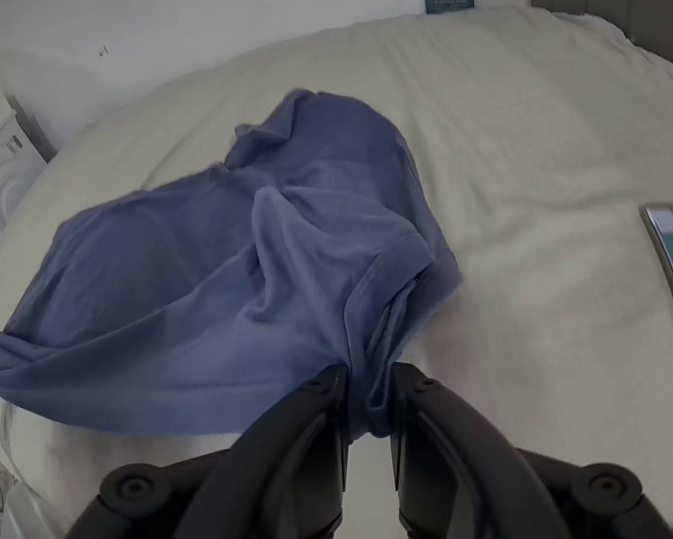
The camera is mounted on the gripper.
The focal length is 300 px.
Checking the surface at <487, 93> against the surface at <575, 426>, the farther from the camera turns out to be the surface at <487, 93>.
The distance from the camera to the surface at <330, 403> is eight centimetres.
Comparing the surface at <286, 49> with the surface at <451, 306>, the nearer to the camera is the surface at <451, 306>.
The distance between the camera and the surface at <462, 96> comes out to thirty-one centimetres.
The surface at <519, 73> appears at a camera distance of thirty-two centimetres.
